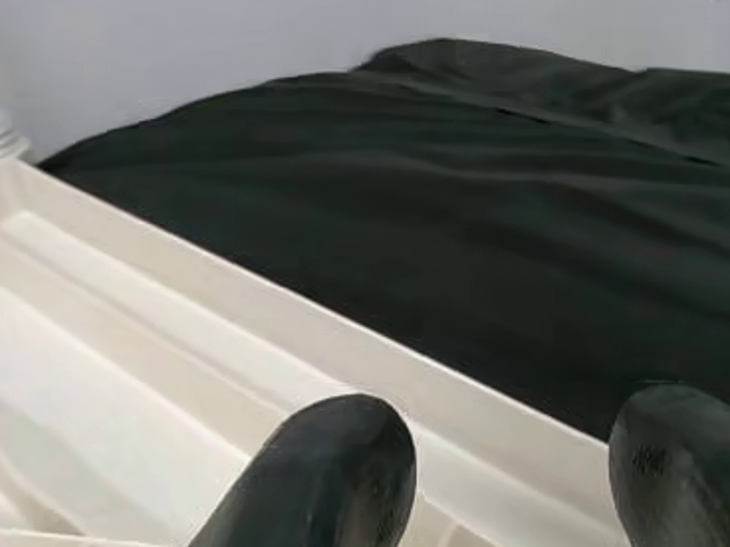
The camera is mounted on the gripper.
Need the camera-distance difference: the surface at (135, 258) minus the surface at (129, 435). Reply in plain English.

In this image, the surface at (135, 258) is behind the surface at (129, 435) by roughly 9.7 cm.

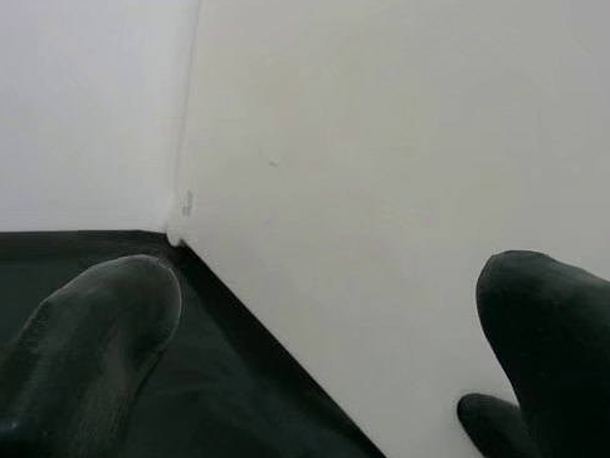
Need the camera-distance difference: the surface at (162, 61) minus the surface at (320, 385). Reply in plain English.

In this image, the surface at (162, 61) is behind the surface at (320, 385) by roughly 11.7 cm.

